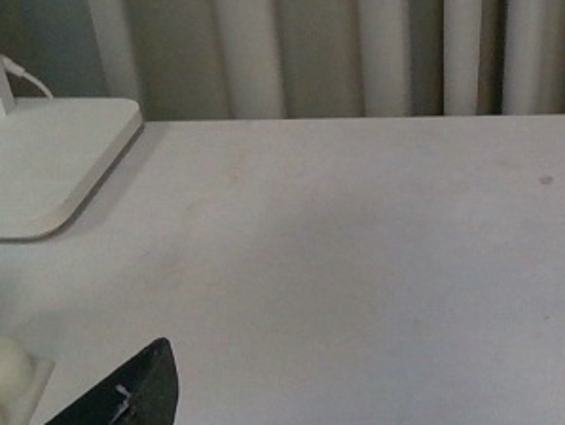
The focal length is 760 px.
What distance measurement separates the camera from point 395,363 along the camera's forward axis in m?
0.34

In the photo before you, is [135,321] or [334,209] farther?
[334,209]

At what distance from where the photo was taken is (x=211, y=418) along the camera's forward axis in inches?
12.74

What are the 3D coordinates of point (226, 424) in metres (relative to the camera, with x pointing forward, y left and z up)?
(0.319, 0.022, -0.086)

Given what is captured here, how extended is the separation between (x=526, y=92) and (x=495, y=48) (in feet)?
0.13

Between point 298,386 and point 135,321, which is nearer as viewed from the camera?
point 298,386

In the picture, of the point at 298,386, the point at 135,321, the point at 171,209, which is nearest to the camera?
the point at 298,386

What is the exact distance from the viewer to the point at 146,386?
9.4 centimetres

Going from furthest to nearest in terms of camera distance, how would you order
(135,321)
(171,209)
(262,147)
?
(262,147) > (171,209) > (135,321)

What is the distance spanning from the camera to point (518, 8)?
0.50m

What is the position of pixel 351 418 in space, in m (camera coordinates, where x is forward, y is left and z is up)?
(0.312, -0.029, -0.084)

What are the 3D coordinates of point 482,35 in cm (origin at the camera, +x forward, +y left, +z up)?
(53.2, -14.5, 12.9)

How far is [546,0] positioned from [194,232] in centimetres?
28.7

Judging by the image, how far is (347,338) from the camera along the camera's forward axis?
1.157ft

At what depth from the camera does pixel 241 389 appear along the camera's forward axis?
1.099 ft

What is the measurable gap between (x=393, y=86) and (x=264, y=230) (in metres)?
0.19

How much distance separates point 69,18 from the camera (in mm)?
601

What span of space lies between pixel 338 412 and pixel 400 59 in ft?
1.02

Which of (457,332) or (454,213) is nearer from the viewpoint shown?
(457,332)

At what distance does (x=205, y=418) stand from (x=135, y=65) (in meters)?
0.34

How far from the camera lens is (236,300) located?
1.274 ft

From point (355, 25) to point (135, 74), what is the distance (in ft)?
0.56

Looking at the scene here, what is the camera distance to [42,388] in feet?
1.14
